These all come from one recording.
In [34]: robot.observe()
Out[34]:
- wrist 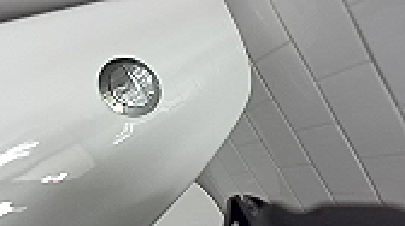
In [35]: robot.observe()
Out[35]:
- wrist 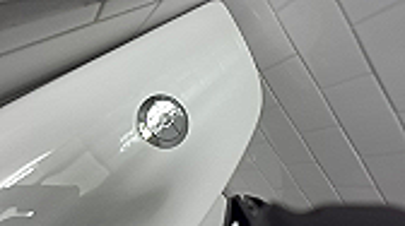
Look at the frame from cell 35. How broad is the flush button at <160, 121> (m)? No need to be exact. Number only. 0.05
